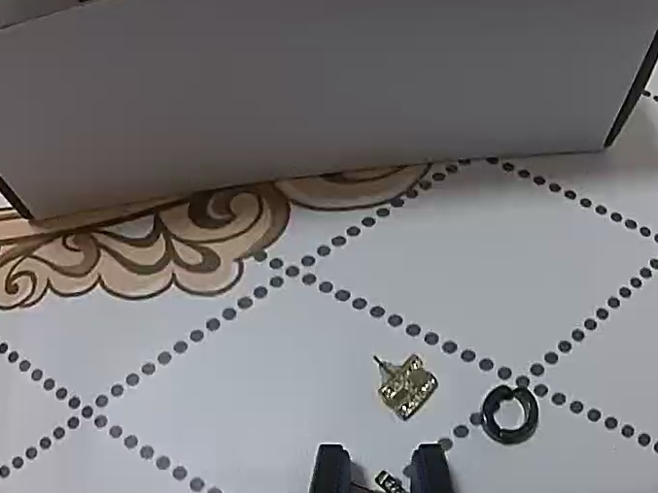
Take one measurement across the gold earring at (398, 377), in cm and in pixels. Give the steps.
Real size: about 1.5 cm
Endpoints: (379, 358), (425, 404)
Size in the image = sqrt((425 - 379)^2 + (404 - 358)^2) = 65 px
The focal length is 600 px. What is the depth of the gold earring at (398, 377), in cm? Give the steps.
Depth = focal length * real size / size in the image = 600 * 1.5 / 65 = 13.8 cm
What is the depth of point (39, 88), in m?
0.11
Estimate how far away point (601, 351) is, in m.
0.14
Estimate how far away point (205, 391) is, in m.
0.14
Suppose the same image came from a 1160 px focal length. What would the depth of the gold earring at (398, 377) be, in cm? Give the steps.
Depth = focal length * real size / size in the image = 1160 * 1.5 / 65 = 26.8 cm
